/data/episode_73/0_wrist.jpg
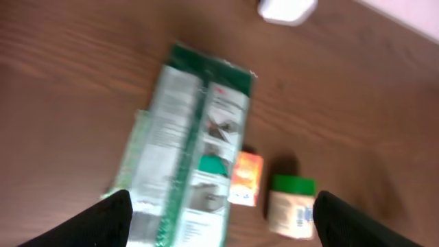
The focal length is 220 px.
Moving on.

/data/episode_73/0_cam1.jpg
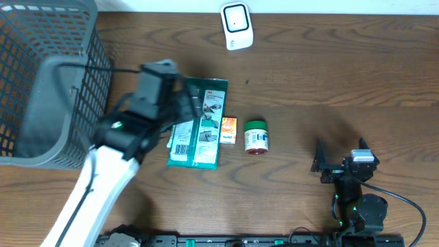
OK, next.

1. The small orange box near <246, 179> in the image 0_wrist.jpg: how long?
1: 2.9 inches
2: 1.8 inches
1
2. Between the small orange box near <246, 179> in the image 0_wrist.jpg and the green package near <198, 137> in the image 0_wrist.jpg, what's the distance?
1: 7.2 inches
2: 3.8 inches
2
